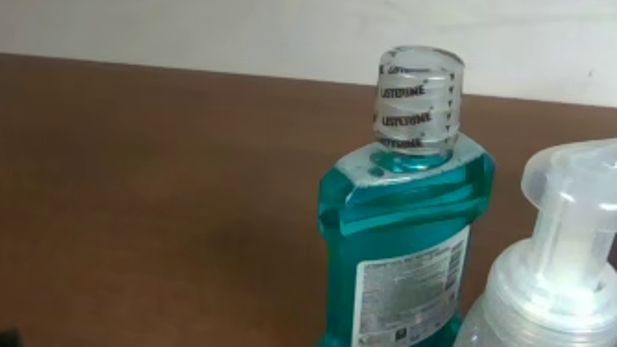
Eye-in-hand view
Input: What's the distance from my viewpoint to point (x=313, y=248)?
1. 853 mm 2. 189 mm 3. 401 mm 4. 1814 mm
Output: 3
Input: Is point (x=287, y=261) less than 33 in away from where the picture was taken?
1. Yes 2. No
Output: 1
